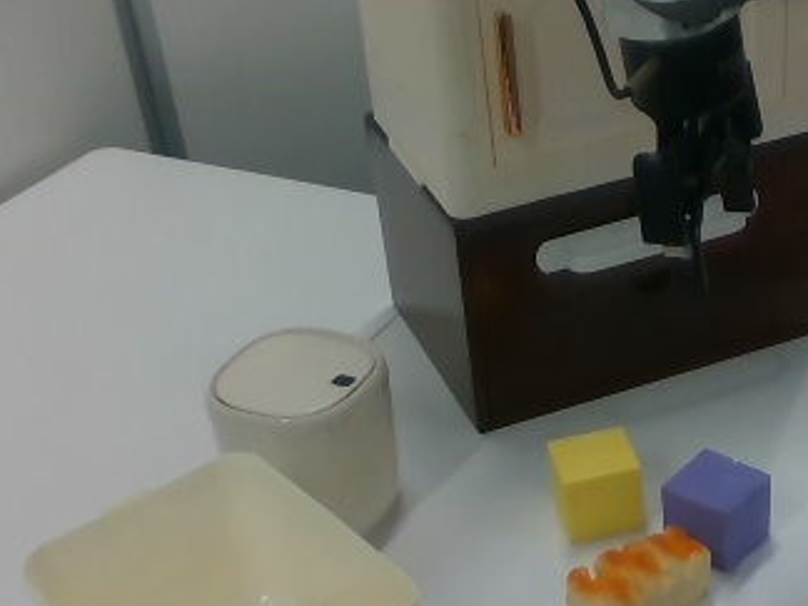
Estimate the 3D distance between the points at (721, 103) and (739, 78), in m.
0.020
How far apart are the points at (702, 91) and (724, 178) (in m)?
0.131
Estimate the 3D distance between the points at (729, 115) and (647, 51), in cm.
8.5
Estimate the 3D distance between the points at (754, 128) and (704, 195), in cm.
10.1
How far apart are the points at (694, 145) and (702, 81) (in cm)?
4.6
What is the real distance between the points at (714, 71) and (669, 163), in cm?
6.2
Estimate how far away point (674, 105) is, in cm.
93.0
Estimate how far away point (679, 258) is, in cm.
97.3
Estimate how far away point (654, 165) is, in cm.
92.5
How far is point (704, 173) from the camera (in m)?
0.955
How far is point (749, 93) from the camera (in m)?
1.018
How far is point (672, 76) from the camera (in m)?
0.919
